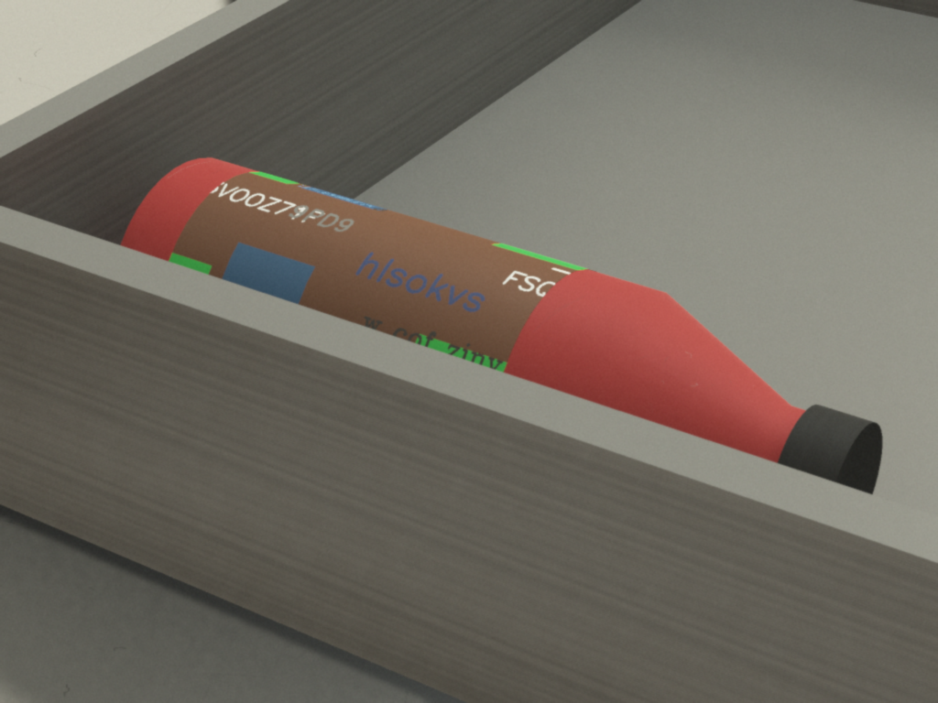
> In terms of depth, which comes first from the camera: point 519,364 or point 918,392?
Point 519,364.
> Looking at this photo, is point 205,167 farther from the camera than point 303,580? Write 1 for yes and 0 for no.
1
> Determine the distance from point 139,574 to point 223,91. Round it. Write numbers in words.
Fourteen centimetres.
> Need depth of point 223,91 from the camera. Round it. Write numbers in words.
Fifty-three centimetres.
